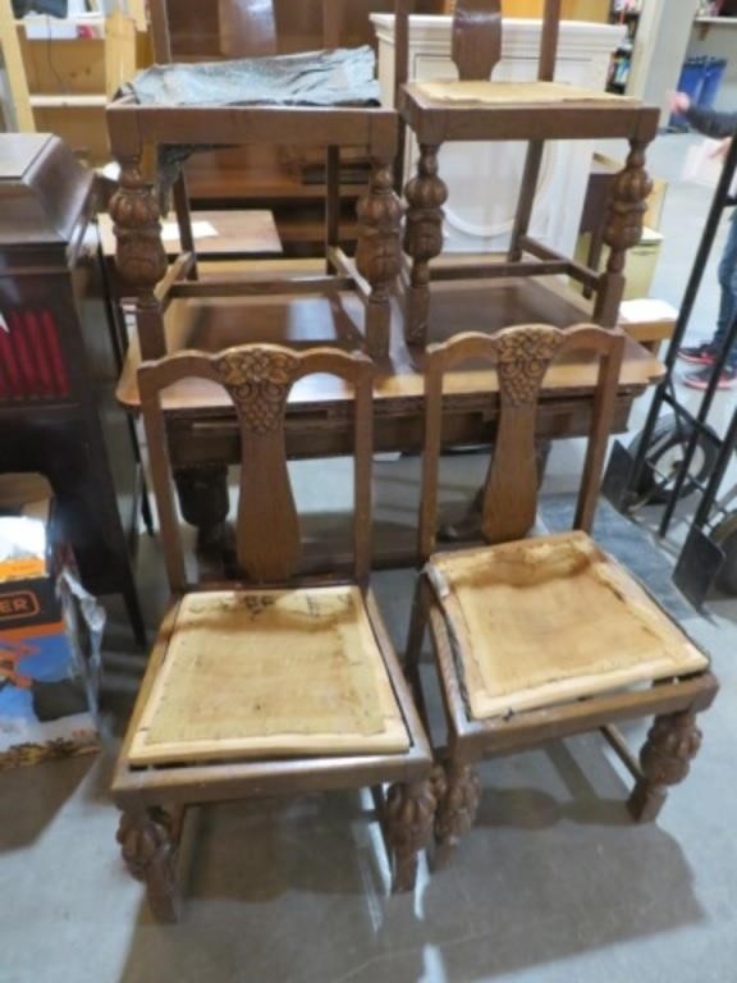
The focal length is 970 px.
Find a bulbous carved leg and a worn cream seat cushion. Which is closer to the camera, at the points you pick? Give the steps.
Bulbous carved leg: pixel (422, 238), depth ≈ 175.0 cm
Worn cream seat cushion: pixel (270, 681), depth ≈ 158.5 cm
Comparison: 158.5 < 175.0
Answer: worn cream seat cushion
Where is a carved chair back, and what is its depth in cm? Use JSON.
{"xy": [259, 452], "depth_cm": 168.0}
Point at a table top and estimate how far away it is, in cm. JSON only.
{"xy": [402, 362], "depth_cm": 184.8}
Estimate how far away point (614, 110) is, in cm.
172.9
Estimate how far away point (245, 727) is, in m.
1.504
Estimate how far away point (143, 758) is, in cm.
146.1
